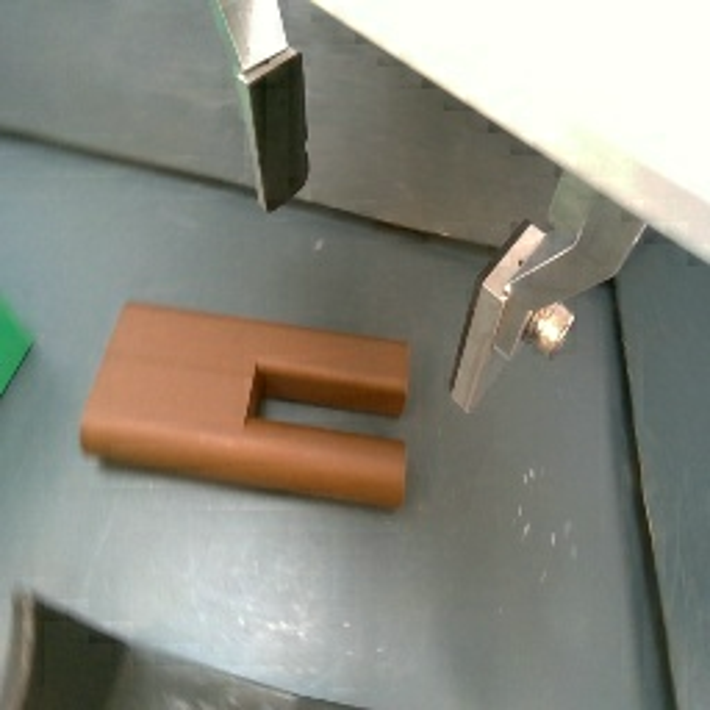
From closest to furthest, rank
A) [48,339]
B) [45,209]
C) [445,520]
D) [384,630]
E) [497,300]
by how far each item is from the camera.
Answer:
1. [497,300]
2. [384,630]
3. [445,520]
4. [48,339]
5. [45,209]

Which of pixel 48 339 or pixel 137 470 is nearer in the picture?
pixel 137 470

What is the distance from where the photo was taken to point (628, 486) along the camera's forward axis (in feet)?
0.718

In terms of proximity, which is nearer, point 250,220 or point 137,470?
point 137,470

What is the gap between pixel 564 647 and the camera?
186mm

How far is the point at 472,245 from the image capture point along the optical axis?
27.8 cm

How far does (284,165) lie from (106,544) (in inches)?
5.97

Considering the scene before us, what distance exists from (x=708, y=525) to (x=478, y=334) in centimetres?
15.3

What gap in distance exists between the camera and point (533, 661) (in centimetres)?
18.4

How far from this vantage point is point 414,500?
0.212m

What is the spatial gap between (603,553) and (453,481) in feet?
0.242

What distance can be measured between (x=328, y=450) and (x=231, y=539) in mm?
55

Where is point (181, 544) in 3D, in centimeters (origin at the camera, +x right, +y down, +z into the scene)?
(-7.6, 6.6, 19.8)

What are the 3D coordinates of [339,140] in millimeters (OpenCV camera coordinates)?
(-5, -103, 275)

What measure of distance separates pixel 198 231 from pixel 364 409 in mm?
145

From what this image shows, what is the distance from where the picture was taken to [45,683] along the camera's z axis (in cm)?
12.7

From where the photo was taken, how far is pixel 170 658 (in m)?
0.174

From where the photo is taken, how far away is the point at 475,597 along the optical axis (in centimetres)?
19.4

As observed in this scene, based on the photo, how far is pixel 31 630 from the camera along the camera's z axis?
4.68 inches

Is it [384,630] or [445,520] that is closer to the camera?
[384,630]

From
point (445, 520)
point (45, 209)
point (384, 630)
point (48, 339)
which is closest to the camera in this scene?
point (384, 630)

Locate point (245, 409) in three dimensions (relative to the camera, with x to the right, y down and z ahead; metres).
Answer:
(-0.047, 0.019, 0.202)

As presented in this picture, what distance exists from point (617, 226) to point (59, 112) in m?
0.350
